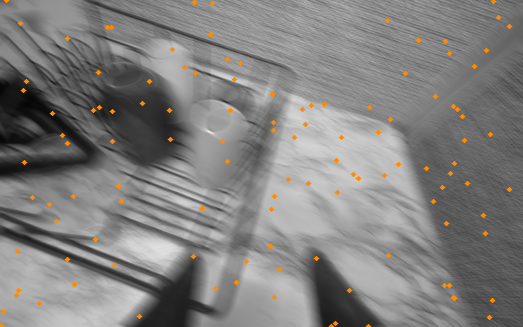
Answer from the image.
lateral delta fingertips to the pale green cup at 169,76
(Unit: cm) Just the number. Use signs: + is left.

11.5

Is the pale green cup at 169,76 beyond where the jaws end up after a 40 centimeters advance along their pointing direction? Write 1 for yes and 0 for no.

0

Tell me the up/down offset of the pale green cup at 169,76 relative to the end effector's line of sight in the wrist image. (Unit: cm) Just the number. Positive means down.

-6.6

